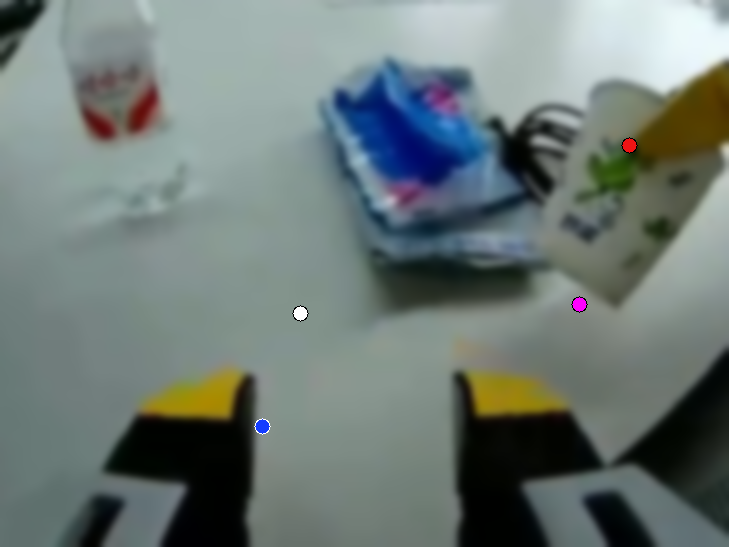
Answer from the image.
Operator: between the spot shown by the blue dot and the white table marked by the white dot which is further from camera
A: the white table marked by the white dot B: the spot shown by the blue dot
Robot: A
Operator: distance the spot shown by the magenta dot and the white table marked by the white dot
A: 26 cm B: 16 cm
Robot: B
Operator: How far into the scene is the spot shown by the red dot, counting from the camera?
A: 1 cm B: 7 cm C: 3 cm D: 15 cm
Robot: D
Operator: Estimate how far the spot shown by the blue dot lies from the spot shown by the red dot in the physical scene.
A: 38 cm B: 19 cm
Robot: B
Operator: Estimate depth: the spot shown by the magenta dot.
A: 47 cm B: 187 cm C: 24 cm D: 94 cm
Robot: C
